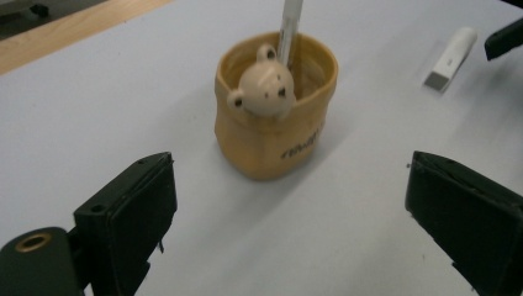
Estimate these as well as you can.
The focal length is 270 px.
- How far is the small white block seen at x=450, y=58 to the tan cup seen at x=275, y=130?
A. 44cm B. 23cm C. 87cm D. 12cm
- B
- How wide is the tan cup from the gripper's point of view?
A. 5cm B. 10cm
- B
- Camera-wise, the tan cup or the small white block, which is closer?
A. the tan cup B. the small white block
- A
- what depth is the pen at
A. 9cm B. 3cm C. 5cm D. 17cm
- D
